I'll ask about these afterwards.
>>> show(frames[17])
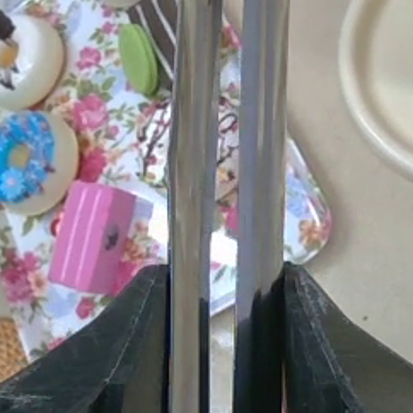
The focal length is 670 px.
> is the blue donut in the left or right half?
left
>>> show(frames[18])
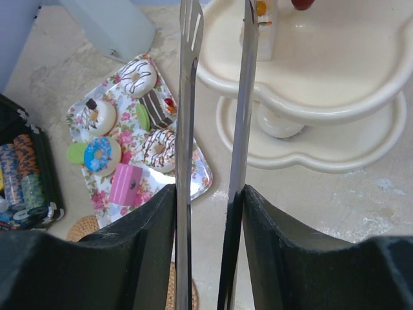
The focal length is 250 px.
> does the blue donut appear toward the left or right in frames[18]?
left
